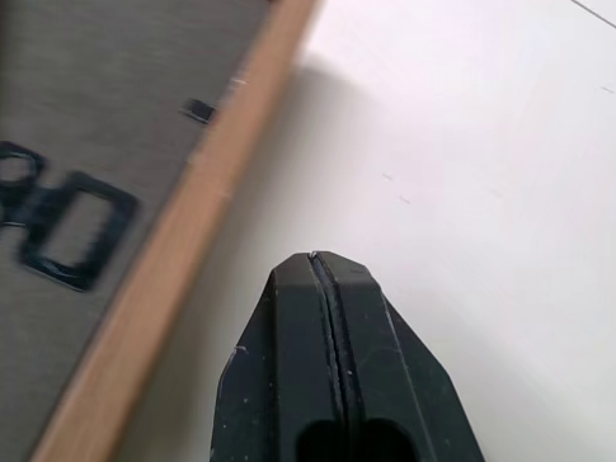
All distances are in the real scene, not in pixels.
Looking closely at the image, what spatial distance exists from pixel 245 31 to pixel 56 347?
0.090 meters

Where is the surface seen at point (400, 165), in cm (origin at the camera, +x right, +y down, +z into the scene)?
(2.6, -1.9, 14.6)

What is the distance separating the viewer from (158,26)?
12.5 cm

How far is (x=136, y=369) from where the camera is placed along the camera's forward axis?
0.273 feet

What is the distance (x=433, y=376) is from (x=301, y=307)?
0.064 ft

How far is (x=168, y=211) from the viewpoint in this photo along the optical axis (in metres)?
0.101

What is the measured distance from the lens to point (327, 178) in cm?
13.9

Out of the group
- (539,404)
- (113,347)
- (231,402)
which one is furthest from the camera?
(539,404)

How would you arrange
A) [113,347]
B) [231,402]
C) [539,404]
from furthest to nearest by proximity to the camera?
[539,404], [113,347], [231,402]

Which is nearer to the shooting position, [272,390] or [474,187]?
[272,390]

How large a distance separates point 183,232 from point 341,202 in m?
0.051

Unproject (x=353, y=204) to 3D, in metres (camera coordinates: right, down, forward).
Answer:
(0.012, -0.007, 0.136)

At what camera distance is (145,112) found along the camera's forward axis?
113mm

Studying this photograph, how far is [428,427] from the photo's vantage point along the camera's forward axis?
0.059 meters

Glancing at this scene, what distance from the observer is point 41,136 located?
0.105m

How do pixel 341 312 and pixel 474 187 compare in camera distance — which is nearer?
pixel 341 312

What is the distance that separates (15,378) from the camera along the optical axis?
82 mm

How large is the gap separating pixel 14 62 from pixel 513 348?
137 mm

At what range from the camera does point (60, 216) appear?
0.321 feet

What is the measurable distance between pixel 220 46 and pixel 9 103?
0.171 ft

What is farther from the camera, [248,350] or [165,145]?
[165,145]

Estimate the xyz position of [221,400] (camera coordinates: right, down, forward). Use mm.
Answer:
(-11, 21, 62)

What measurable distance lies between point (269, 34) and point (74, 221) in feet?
0.226
